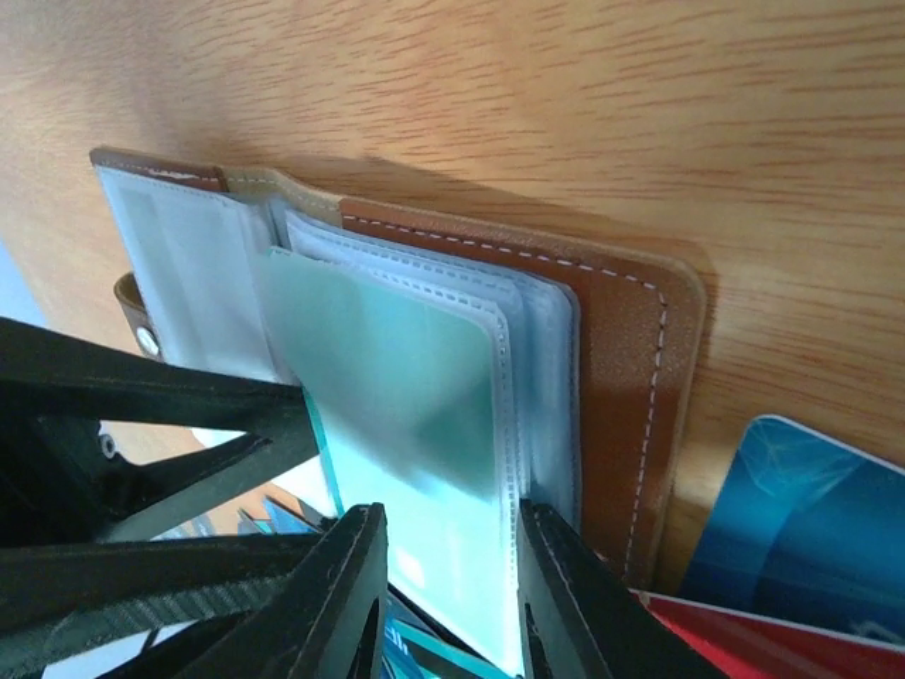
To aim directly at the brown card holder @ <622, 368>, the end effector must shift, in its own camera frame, up.
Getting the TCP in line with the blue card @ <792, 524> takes 4.1 centimeters to the right and 2.3 centimeters up.
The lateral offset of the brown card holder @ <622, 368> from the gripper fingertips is 2.2 centimeters to the right.
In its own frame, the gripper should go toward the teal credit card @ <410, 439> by 0.8 centimeters to the left and 0.8 centimeters up.
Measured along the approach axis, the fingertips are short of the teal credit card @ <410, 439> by 1.5 centimeters.
